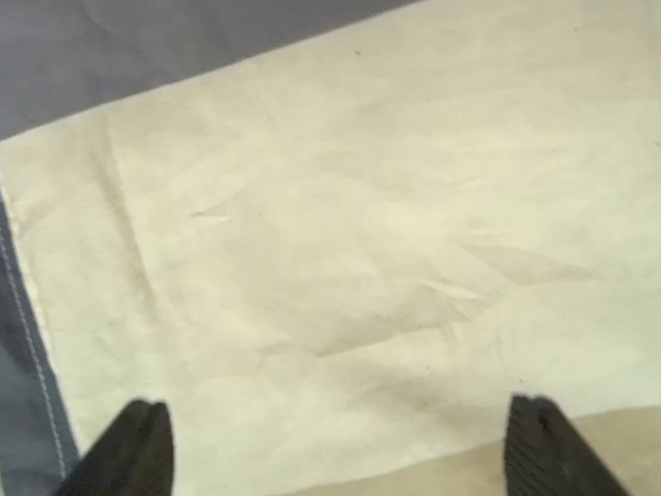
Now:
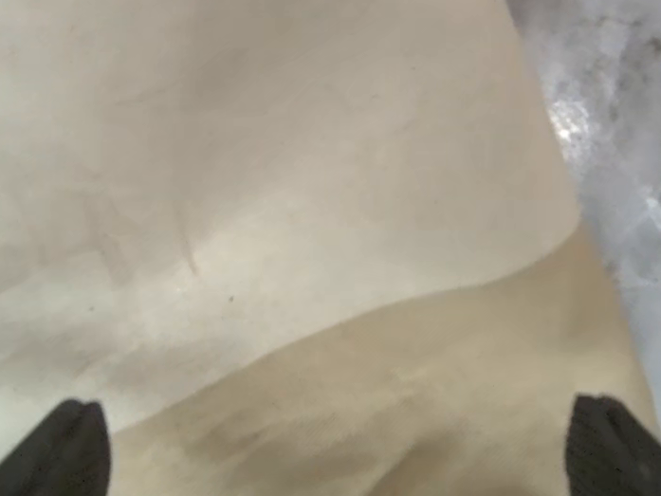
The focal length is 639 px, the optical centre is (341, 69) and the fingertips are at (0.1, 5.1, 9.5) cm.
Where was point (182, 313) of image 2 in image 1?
[488, 384]
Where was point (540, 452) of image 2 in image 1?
out of view
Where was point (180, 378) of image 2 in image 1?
[486, 428]
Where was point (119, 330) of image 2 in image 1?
[445, 386]
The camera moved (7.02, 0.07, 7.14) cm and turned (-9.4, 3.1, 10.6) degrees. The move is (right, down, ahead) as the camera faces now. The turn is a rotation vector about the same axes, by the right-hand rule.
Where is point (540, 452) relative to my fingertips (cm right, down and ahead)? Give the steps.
Same point in image 1: out of view, so can't triangulate
Depth by eye ≈ 13.3 cm
Right of the camera ≈ 4.1 cm
Down from the camera ≈ 7.4 cm
From the fingertips = (right, down, depth) - fingertips = (4.1, 7.4, 13.3) - (0.1, 5.1, 9.5) = (4.0, 2.3, 3.8) cm
Is that point where the fingertips would close? no
